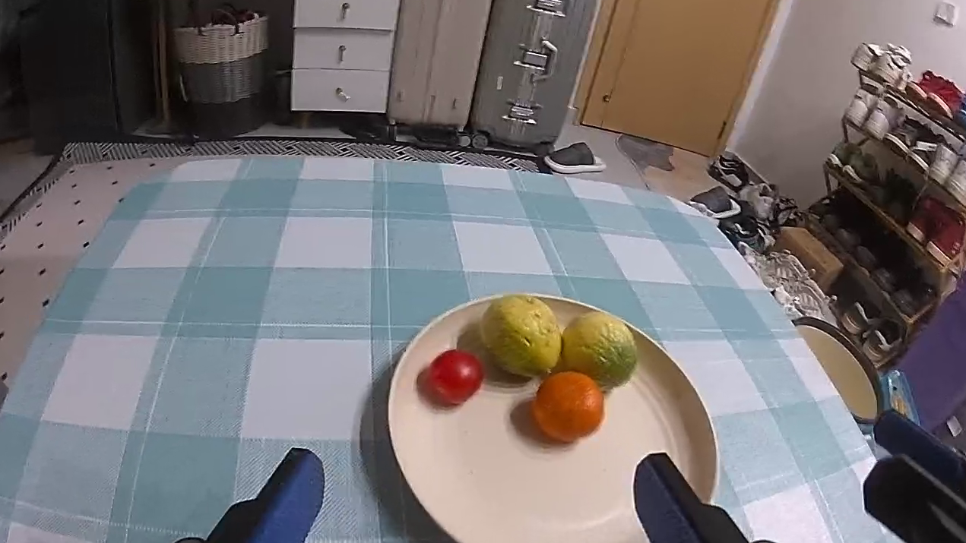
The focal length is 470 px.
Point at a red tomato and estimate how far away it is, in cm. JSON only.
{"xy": [455, 376], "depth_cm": 29.3}
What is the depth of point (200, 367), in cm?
28.8
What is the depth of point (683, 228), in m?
0.569
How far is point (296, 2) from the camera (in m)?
1.236
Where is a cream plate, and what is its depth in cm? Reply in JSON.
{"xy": [568, 522], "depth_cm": 25.9}
